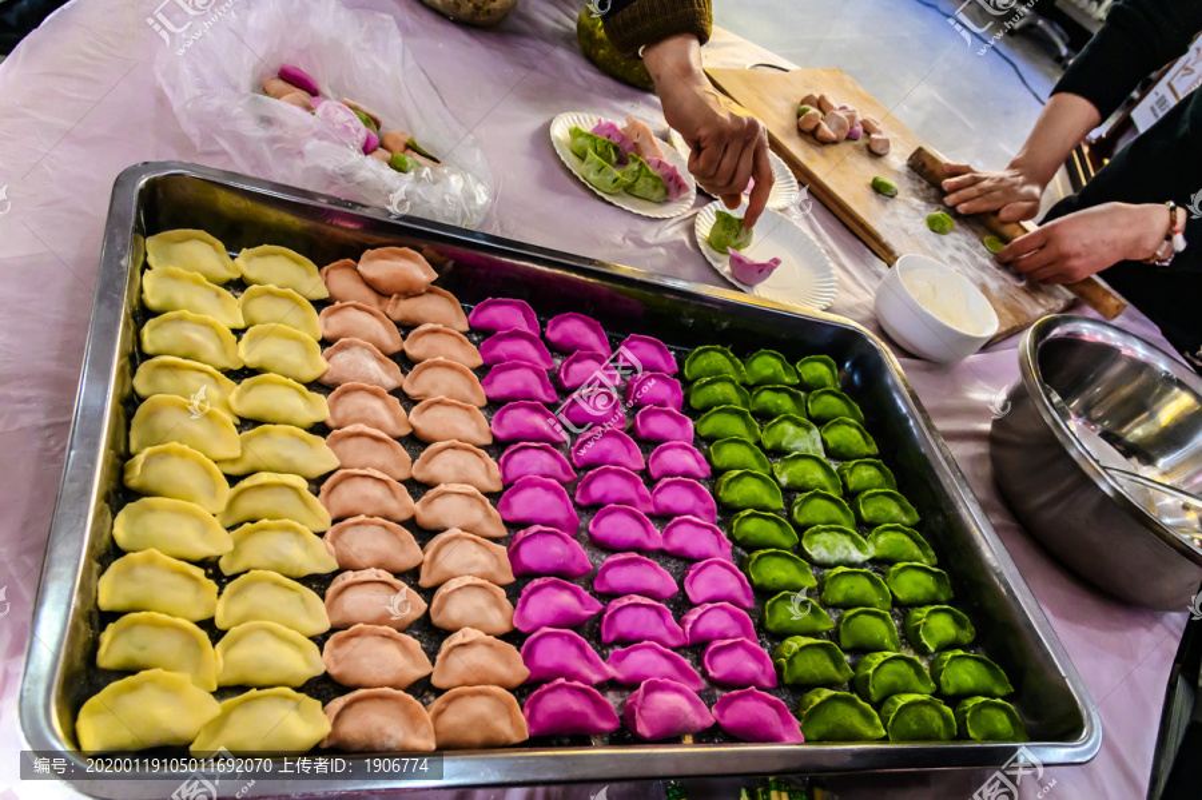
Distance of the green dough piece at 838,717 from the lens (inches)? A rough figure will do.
22

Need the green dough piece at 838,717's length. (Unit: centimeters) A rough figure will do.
6

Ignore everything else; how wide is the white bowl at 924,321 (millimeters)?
124

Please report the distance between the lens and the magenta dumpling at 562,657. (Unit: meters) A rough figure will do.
0.54

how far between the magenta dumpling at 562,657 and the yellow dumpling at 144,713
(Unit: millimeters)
236

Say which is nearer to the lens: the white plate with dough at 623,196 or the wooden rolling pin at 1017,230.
white plate with dough

